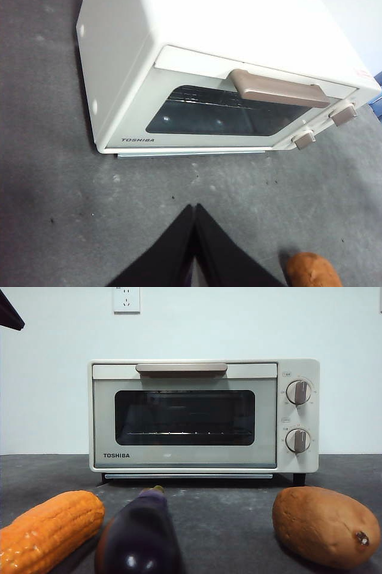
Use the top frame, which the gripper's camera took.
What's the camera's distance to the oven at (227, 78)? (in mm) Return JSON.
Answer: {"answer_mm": 260}
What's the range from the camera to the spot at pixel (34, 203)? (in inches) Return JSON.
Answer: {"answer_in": 11.4}
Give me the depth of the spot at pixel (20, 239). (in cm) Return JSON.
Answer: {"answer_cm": 26.7}
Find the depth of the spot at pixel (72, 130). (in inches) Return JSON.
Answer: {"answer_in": 13.9}
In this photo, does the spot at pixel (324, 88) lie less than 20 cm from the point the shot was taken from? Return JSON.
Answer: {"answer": false}
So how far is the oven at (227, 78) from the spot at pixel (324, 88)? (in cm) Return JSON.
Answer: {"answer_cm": 14.6}
